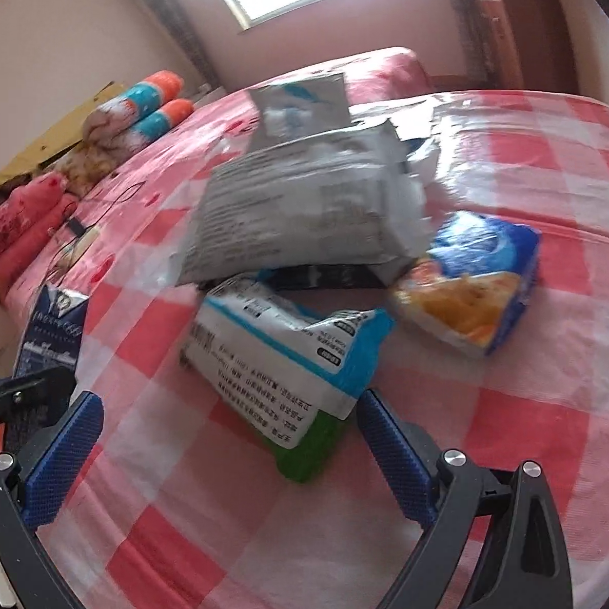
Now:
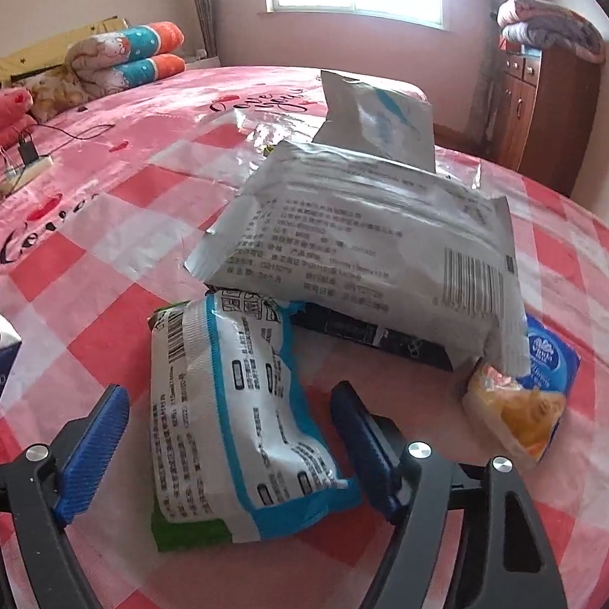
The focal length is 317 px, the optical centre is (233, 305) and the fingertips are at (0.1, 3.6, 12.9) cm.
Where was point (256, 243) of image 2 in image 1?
[195, 248]
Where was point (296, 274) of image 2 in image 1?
[217, 256]
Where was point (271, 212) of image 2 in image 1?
[201, 224]
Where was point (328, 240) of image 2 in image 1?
[234, 225]
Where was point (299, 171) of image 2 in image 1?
[215, 187]
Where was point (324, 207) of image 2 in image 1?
[230, 204]
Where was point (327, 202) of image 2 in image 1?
[231, 200]
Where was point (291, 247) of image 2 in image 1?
[213, 240]
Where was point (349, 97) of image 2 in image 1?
[261, 105]
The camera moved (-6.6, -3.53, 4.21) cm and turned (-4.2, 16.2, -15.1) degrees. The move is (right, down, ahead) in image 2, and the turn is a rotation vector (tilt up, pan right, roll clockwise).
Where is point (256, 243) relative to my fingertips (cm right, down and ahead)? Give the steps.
Match in image 1: (195, 248)
Lens distortion: small
With the camera's turn undone = (195, 248) rotated by (4.2, -16.2, 15.1) degrees = (119, 198)
Parallax in x = 119 − 256 = -137 px
Pixels from centre = 119 − 233 = -114 px
Depth = (focal length × move right − pixels from centre × move ahead) / parallax = (317 × (-6.6) − (-114) × 4.21) / (-137) = (-2092.2 − (-479.94)) / (-137) = -1612.26 / (-137) = 11.8 cm
Right of the camera = (x − centre x) × depth / focal length = (256 − 233) × 11.8 / 317 = 0.9 cm
Down from the camera = (y − centre y) × depth / focal length = (243 − 305) × 11.8 / 317 = -2.3 cm
Offset = (right, down, depth) − fingertips = (0.9, -2.3, 11.8) − (0.1, 3.6, 12.9) = (0.8, -5.9, -1.1) cm
Between the fingers? no
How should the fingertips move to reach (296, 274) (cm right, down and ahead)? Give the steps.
Match in image 1: (217, 256)
Lens distortion: small
With the camera's turn undone = (217, 256) rotated by (4.2, -16.2, 15.1) degrees = (141, 214)
Parallax in x = 141 − 296 = -155 px
Pixels from centre = 141 − 233 = -92 px
Depth = (focal length × move right − pixels from centre × move ahead) / parallax = (317 × (-6.6) − (-92) × 4.21) / (-155) = (-2092.2 − (-387.32)) / (-155) = -1704.88 / (-155) = 11.0 cm
Right of the camera = (x − centre x) × depth / focal length = (296 − 233) × 11.0 / 317 = 2.2 cm
Down from the camera = (y − centre y) × depth / focal length = (274 − 305) × 11.0 / 317 = -1.1 cm
Offset = (right, down, depth) − fingertips = (2.2, -1.1, 11.0) − (0.1, 3.6, 12.9) = (2.1, -4.7, -1.9) cm
Between the fingers? no
